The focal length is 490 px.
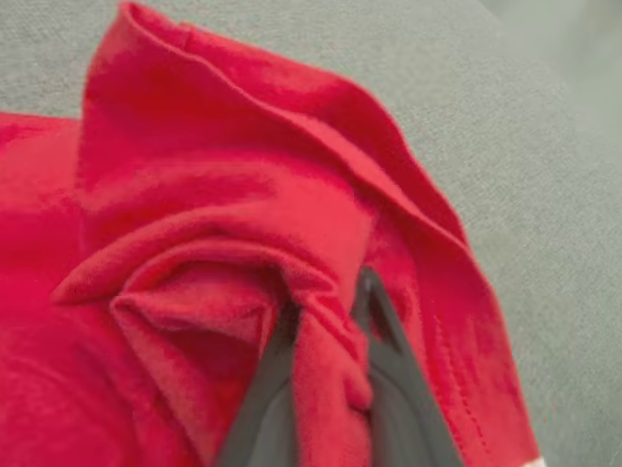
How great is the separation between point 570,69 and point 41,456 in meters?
1.782

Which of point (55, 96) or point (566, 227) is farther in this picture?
point (566, 227)

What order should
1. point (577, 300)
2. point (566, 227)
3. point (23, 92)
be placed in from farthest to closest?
point (566, 227) > point (577, 300) > point (23, 92)

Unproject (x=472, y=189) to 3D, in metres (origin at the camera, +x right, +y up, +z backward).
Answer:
(0.094, 0.026, -0.282)

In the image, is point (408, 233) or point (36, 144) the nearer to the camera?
point (408, 233)

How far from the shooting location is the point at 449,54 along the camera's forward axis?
0.365 meters

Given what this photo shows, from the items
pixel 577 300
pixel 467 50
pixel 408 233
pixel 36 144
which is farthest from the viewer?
pixel 467 50

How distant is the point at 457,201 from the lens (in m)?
0.270

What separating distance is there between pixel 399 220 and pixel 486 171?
218 millimetres

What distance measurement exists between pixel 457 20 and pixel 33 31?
32.9 cm

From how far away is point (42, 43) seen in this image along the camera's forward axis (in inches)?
8.29

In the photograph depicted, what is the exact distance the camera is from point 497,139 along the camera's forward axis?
0.328 metres

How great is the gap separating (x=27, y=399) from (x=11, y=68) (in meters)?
0.138

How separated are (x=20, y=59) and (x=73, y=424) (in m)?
0.153

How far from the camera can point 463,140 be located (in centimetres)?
30.6

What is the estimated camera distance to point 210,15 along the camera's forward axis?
268 mm

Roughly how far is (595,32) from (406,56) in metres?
1.914

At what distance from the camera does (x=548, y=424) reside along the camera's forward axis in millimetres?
227

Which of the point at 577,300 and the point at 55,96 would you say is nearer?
the point at 55,96

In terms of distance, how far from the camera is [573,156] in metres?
0.366

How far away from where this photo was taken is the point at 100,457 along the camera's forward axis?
4.91 inches

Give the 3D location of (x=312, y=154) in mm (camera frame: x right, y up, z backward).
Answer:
(0, 17, -103)

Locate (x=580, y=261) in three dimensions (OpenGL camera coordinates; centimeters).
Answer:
(17.1, -1.8, -30.0)
